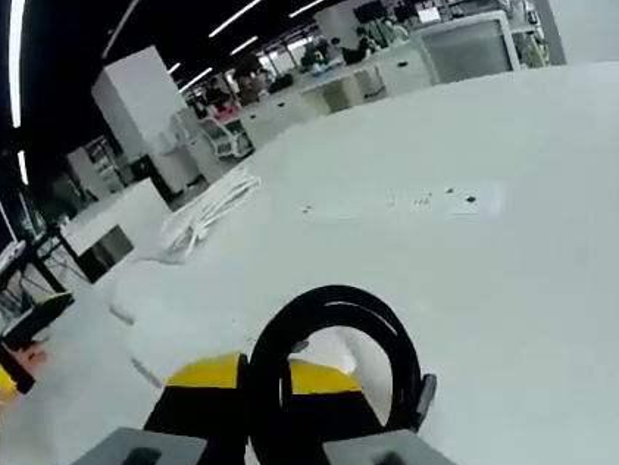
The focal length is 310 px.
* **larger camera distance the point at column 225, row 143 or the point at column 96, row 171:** point at column 96, row 171
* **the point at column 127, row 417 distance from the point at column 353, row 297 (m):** 0.24
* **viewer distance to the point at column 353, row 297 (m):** 0.13
